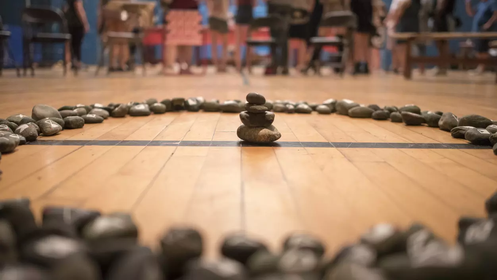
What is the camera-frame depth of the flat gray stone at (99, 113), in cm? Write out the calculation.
Edge pixels: (91, 109), (109, 116)
Physical size across the line of sight ≈ 11.1 cm
Size in the image = √((109 − 91)² + (116 − 109)²) = 19 px
Focal length ≈ 430 px
Depth = focal length × physical size / size in the image = 430 × 11.1 / 19 = 251.2 cm
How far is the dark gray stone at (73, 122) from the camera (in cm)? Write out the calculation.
Edge pixels: (64, 123), (84, 121)
Physical size across the line of sight ≈ 10.0 cm
Size in the image = √((84 − 64)² + (123 − 121)²) = 20 px
Depth = focal length × physical size / size in the image = 430 × 10.0 / 20 = 215.0 cm
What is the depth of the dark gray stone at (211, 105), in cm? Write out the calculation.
Edge pixels: (201, 106), (219, 106)
Physical size across the line of sight ≈ 12.2 cm
Size in the image = 219 − 201 = 18 px
Depth = focal length × physical size / size in the image = 430 × 12.2 / 18 = 291.4 cm
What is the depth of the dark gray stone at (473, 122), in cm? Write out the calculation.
Edge pixels: (459, 119), (493, 122)
Physical size across the line of sight ≈ 16.3 cm
Size in the image = √((493 − 459)² + (122 − 119)²) = 34 px
Depth = focal length × physical size / size in the image = 430 × 16.3 / 34 = 206.1 cm
